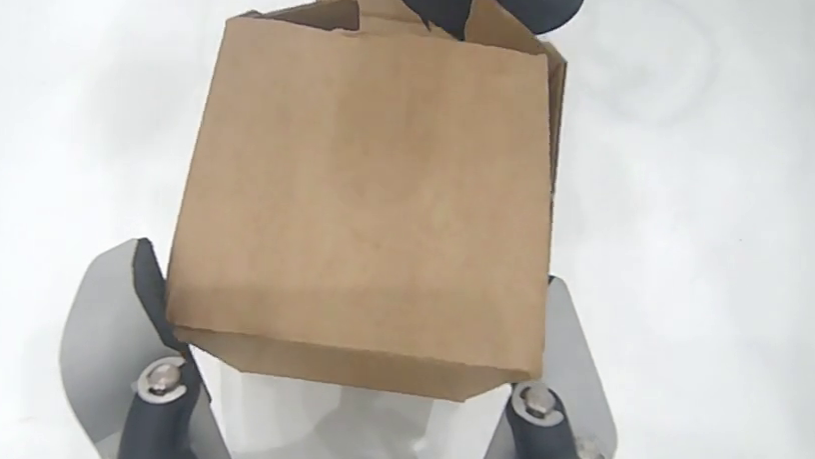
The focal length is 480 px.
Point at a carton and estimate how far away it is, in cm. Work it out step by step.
Pixel: (367, 173)
Endpoints: (186, 178), (550, 229)
Size in pixels = √((550 - 186)² + (229 - 178)²) = 368 px
Physical size ≈ 7.9 cm
Depth = focal length × physical size / size in pixels = 480 × 7.9 / 368 = 10.3 cm
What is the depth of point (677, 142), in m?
0.198
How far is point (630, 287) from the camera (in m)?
0.181
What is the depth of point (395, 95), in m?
0.109
